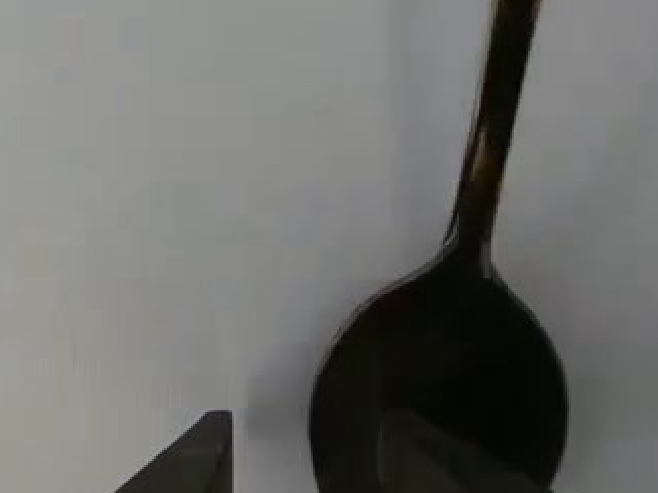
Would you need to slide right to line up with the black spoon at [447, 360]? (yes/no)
yes
